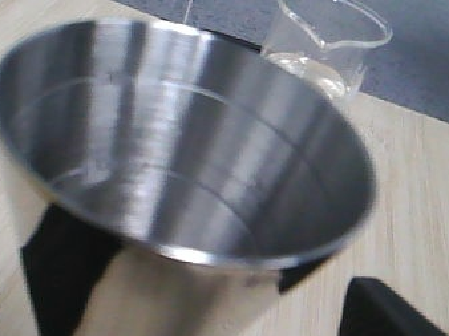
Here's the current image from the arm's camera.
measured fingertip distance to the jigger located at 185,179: 3 centimetres
